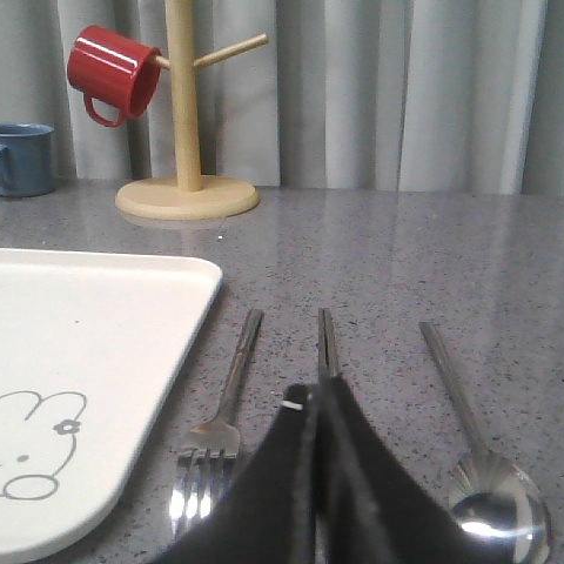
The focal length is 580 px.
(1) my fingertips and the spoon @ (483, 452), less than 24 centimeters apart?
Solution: yes
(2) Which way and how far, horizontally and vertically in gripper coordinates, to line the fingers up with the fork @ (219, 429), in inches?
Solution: 1.8 inches left, 3.6 inches down
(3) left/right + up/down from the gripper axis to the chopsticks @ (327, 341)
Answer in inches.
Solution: 0.3 inches right, 3.6 inches down
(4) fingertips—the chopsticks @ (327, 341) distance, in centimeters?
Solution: 22.8 centimeters
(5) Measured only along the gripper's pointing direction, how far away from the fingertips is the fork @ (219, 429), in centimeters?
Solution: 12.6 centimeters
